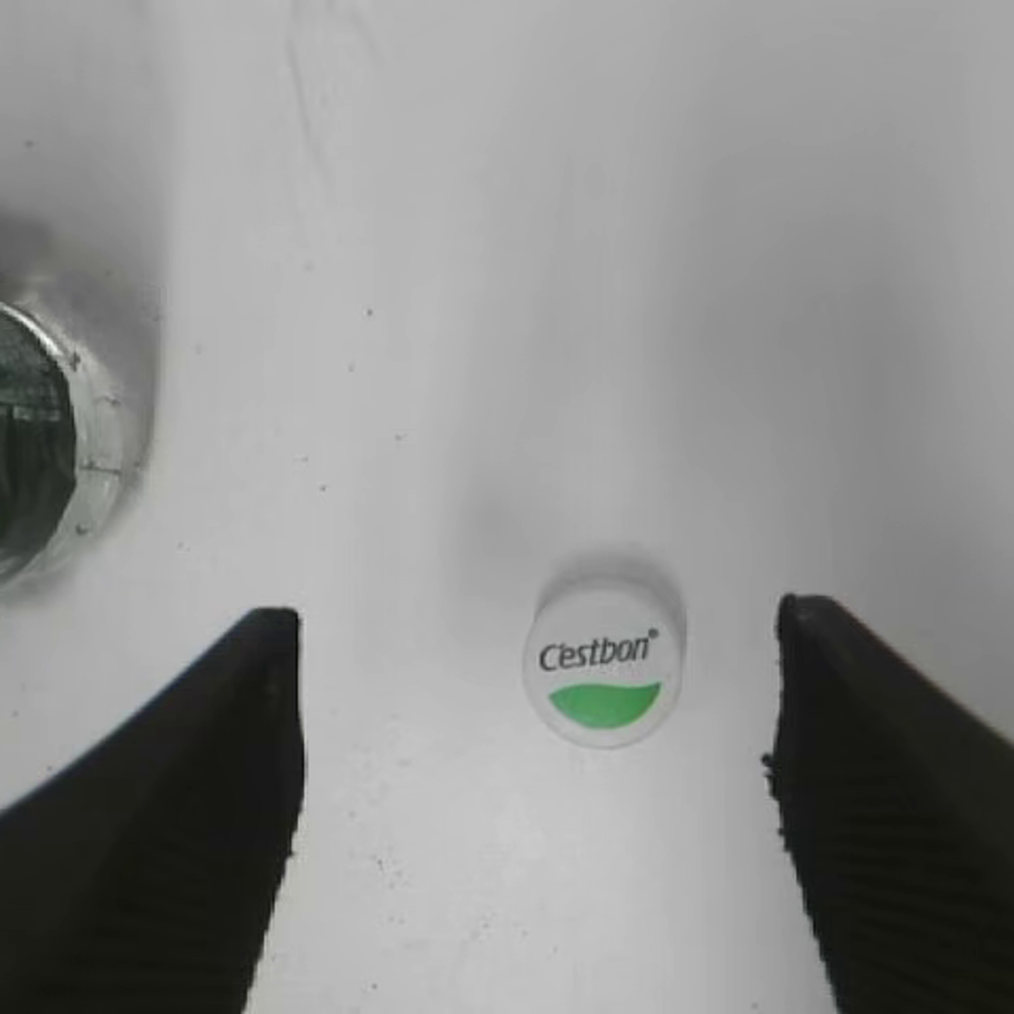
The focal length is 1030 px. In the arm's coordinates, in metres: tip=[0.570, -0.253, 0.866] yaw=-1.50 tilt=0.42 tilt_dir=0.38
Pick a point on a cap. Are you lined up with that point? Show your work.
Cap: pixel (603, 683)
Going straight down, the gripper lands at: (587, 587)
Error right in the picture ≈ 0.004 m
Error up in the picture ≈ -0.017 m
Picture right, in the arm's axes = (cos(yaw), sin(yaw)) = (cos(-1.50), sin(-1.50)) = (0.071, -0.997)
Picture up, in the arm's axes = (-sin(yaw), cos(yaw)) = (0.997, 0.071)
Move = error right * picture right + error up * picture up = 0.004 * (0.071, -0.997) + (-0.017) * (0.997, 0.071) = (-0.017, -0.005) m
Target = tip + move = (0.570, -0.253) + (-0.017, -0.005) = (0.553, -0.258) m
Length of the move = sqrt((-0.017)^2 + (-0.005)^2) = 0.018 m
Lined up (within 0.02 m)? 0.018 < 0.02, so yes
